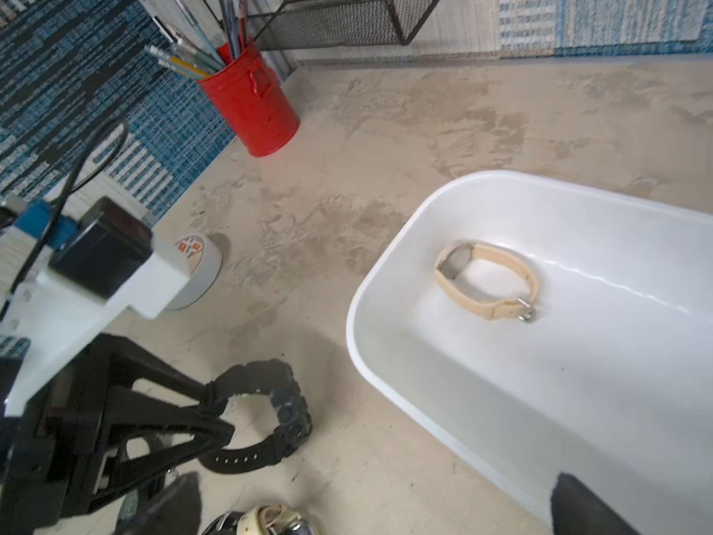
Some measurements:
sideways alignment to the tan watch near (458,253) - right by 6.2 centimetres
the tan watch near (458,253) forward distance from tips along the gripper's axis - 20.3 centimetres
